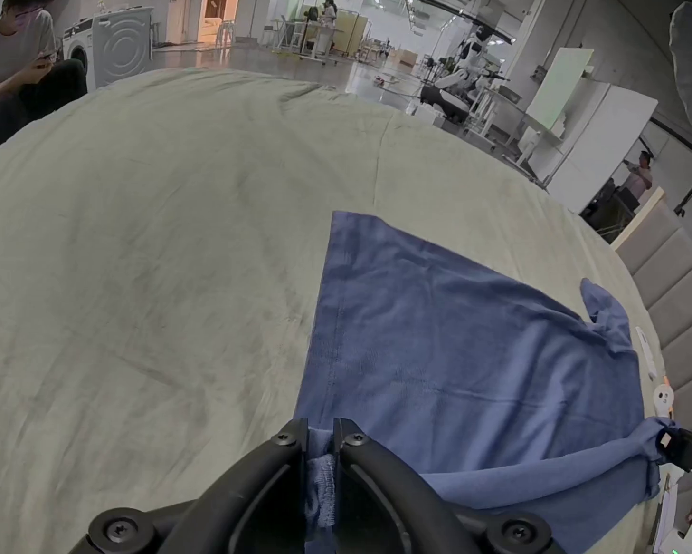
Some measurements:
what is distance of the surface at (440, 249) to the camera
Report lengths in cm. Round it. -> 28
I'd like to know the distance between the surface at (146, 310) and the surface at (383, 76). Report lengths in cm. Round it. -> 551
the depth at the surface at (526, 449)? Report lengths in cm. Round it. -> 15
